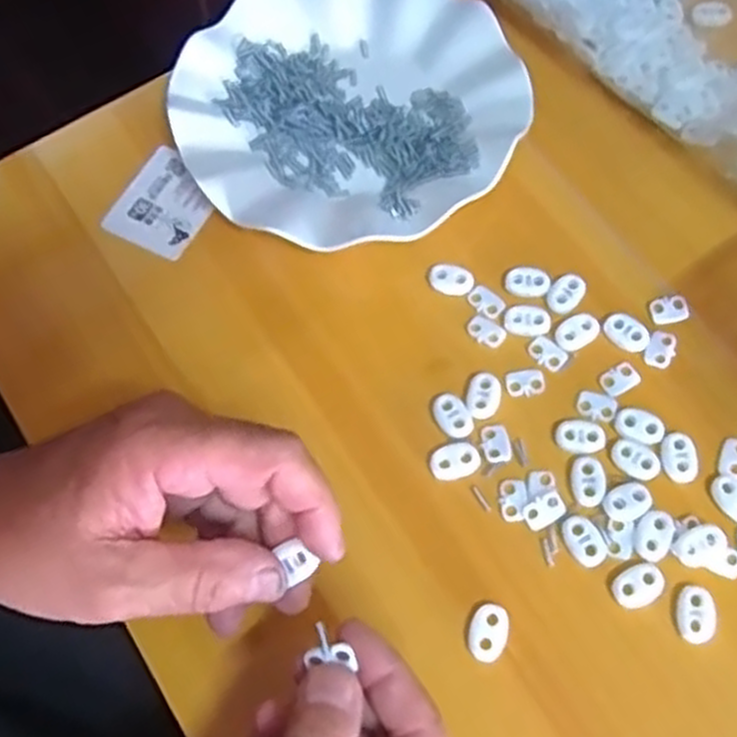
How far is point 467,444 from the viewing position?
0.369 metres

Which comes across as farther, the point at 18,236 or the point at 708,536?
the point at 18,236

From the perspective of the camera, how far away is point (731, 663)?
1.060 ft

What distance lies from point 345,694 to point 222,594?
54 mm

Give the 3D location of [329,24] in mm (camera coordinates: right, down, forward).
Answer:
(-23, -200, 464)

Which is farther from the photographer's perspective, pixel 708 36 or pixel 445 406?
pixel 708 36

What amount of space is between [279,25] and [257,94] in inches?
1.96

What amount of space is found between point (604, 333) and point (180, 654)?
0.241m

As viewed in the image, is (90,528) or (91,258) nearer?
(90,528)

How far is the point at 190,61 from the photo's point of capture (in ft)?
1.461

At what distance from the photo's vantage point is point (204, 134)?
0.430 meters

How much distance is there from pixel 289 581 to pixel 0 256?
25.2cm

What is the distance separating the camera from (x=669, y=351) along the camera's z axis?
0.379 m

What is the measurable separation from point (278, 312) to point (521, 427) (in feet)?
0.441

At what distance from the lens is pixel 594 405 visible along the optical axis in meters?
0.372

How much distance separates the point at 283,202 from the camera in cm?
41.9

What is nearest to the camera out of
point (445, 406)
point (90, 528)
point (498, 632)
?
point (90, 528)

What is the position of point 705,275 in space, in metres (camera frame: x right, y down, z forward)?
(0.173, -0.048, 0.400)

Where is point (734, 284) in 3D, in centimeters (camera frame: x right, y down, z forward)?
(18.7, -4.3, 39.7)

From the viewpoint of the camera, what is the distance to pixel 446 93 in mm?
441

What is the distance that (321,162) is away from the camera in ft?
1.428

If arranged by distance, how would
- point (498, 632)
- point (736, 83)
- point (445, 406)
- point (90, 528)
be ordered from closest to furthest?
point (90, 528)
point (498, 632)
point (445, 406)
point (736, 83)

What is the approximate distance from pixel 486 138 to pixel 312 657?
0.270m
